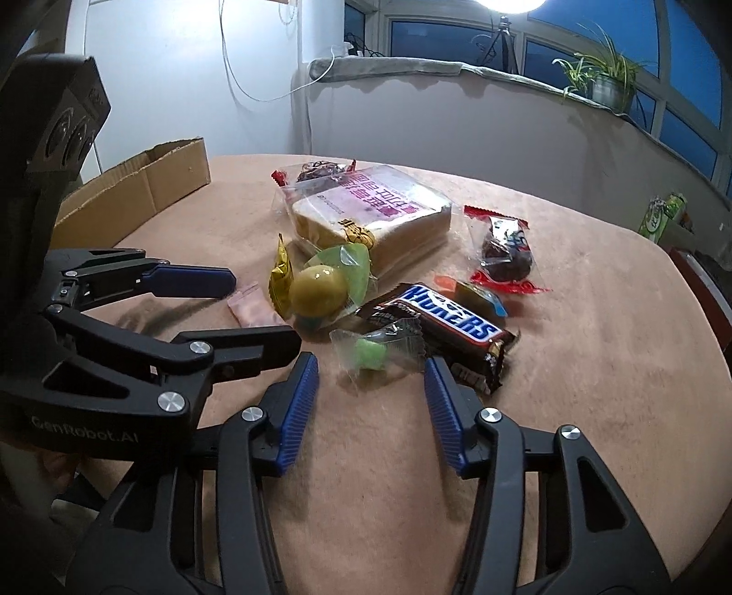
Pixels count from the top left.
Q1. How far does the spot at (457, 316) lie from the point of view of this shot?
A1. Depth: 12.5 centimetres.

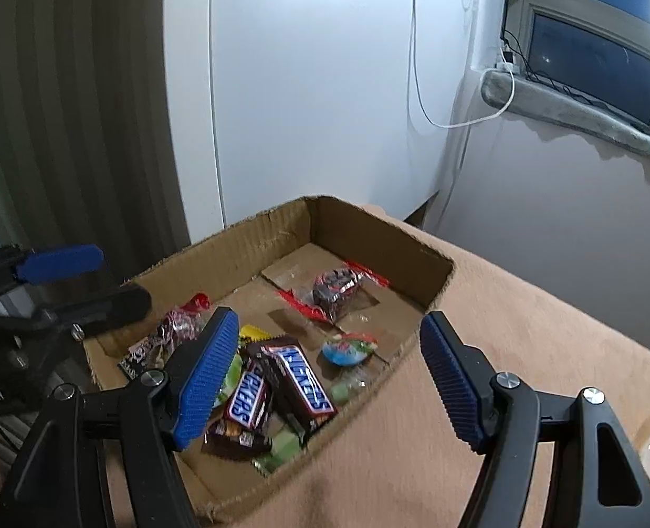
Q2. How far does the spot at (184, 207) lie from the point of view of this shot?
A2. Depth: 22.7 centimetres.

